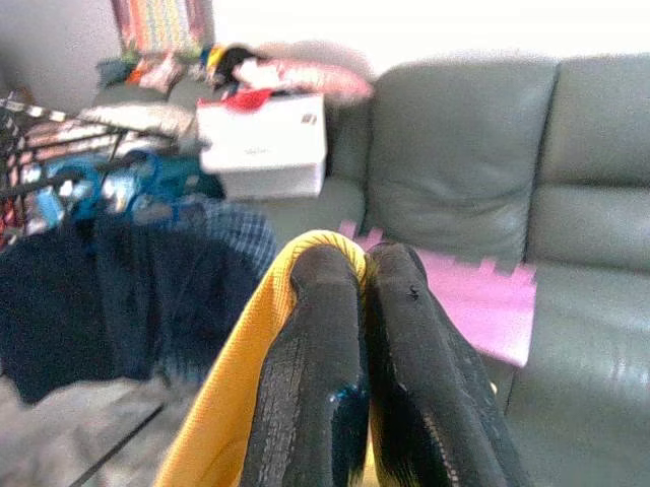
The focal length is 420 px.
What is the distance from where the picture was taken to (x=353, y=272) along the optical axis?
0.088 metres

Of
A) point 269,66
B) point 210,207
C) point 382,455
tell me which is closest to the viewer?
point 382,455

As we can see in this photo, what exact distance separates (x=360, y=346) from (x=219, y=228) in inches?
27.92

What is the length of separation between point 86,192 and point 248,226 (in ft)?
0.869

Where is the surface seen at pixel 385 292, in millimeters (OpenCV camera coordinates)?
(10, 9, 73)

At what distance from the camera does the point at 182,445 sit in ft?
0.329

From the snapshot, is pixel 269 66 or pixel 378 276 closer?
pixel 378 276

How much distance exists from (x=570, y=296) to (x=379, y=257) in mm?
1073

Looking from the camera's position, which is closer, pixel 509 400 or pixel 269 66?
pixel 509 400

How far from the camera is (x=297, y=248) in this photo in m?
0.100

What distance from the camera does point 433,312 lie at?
2.67 inches

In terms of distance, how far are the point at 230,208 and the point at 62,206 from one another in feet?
0.859

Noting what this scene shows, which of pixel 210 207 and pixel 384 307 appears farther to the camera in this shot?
pixel 210 207

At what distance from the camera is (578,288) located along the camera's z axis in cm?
102.0

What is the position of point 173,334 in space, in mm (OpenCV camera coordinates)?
(-264, 156, 697)

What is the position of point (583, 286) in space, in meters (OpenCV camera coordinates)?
(0.645, 0.110, 1.027)

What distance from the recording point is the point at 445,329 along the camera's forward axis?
0.215ft

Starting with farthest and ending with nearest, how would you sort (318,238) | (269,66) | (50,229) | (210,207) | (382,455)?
(269,66) → (210,207) → (50,229) → (318,238) → (382,455)

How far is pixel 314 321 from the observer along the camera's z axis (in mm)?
67

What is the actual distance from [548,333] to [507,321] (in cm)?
8.5

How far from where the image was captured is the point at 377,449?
0.210ft

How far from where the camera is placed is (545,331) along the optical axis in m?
0.882

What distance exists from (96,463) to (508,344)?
1.050m
